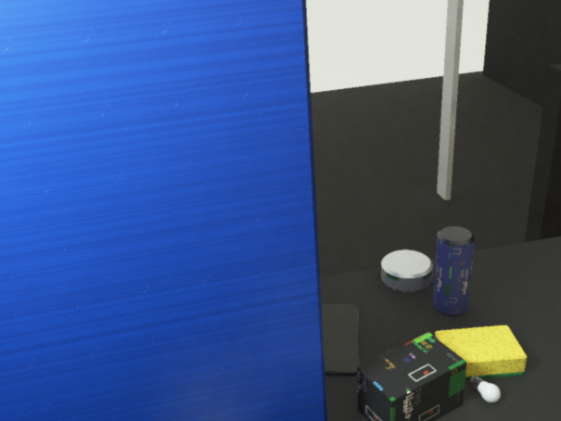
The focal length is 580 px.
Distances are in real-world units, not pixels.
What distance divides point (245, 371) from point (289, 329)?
6.7 centimetres

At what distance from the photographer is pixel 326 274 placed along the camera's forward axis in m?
2.693

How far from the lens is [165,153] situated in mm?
487

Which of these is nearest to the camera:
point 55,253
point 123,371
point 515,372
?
point 55,253

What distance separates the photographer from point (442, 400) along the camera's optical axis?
0.711 metres

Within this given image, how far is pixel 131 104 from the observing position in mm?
463

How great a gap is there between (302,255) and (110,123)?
0.218 metres

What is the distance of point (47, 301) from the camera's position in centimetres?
52.5

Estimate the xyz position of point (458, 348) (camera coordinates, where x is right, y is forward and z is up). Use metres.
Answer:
(0.241, 0.784, -0.186)

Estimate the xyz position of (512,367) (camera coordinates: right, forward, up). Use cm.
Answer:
(30.7, 76.8, -20.8)

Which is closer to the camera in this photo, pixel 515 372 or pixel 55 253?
pixel 55 253

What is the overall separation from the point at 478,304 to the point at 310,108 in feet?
1.835

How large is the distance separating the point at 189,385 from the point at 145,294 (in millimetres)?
123

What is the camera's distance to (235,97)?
0.479 meters

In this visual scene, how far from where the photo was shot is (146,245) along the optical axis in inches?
20.50

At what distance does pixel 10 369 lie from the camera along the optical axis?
54.8 centimetres

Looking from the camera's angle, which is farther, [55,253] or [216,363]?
[216,363]
